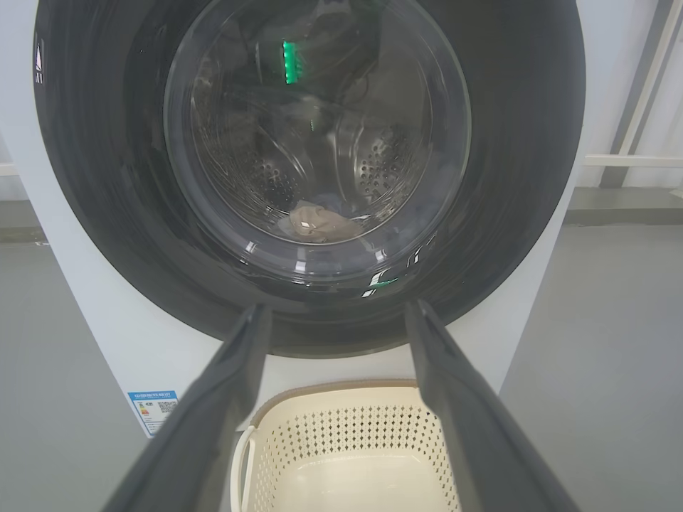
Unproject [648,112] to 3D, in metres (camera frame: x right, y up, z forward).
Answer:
(0.959, 0.452, 1.036)

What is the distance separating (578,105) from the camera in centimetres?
30.9

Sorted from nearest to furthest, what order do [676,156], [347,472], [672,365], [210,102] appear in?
[210,102] < [347,472] < [672,365] < [676,156]

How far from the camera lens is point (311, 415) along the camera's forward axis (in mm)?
510

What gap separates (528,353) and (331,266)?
612mm

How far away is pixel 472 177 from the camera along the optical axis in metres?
0.366

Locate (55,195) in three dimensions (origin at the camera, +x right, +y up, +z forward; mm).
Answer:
(-298, 64, 361)

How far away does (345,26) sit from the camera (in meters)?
0.317

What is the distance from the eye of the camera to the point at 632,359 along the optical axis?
2.556ft

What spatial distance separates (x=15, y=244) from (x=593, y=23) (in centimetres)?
151.9

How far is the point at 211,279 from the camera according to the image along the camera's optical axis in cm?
41.0

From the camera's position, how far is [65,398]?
63.1 cm

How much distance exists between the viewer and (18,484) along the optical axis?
19.13 inches

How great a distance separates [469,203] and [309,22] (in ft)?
0.774

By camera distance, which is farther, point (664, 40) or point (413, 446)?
point (664, 40)

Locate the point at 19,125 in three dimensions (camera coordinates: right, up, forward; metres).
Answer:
(-0.308, 0.126, 0.328)

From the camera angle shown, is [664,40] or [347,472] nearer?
[347,472]

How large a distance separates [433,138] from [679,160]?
1277 mm

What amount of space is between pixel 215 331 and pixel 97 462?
34.5 cm

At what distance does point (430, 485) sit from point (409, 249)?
36.2 centimetres

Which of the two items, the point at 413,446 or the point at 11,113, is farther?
the point at 413,446

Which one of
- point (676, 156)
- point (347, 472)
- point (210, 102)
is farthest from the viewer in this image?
point (676, 156)

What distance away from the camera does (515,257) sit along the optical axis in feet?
1.213
